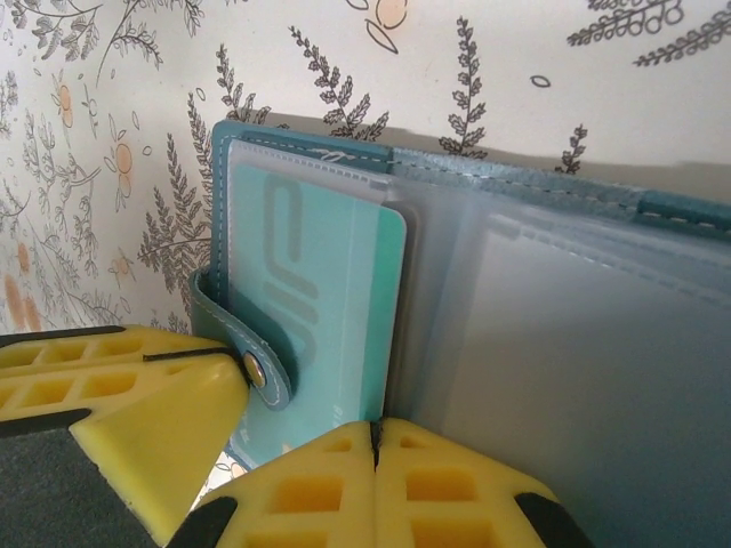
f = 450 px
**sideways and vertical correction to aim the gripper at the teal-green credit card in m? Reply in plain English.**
0.013 meters to the left and 0.036 meters up.

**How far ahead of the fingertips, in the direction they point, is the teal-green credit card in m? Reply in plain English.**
Around 0.017 meters forward.

